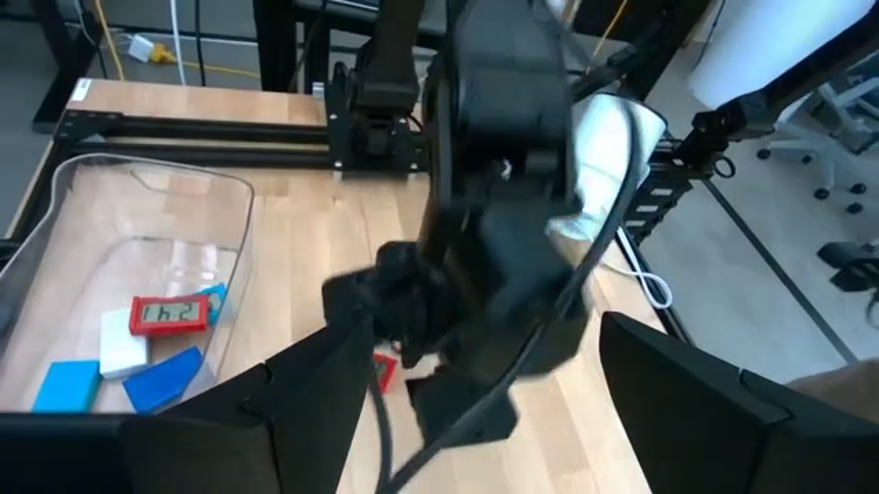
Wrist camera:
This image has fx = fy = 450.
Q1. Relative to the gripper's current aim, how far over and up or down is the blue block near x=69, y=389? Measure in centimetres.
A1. 32.3 to the left; 17.7 down

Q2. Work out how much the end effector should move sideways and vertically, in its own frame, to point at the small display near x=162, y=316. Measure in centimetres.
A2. 27.5 to the left; 14.3 down

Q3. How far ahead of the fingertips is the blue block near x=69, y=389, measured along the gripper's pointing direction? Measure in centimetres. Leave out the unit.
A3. 20.8

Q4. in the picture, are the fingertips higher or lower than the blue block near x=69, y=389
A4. higher

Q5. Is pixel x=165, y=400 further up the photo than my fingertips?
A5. no

